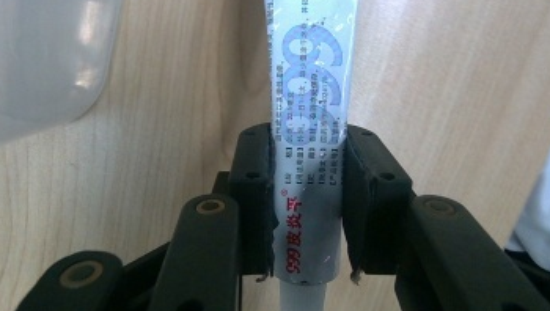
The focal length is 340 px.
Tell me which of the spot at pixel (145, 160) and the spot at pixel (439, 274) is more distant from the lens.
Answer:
spot at pixel (145, 160)
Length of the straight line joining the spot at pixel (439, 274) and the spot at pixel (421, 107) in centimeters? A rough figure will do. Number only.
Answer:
9
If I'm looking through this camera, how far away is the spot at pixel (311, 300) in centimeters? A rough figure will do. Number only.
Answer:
11
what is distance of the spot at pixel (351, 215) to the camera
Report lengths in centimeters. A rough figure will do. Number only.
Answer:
9
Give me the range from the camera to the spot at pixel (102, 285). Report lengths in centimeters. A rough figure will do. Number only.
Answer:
6
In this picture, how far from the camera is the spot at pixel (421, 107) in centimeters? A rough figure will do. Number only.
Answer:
13
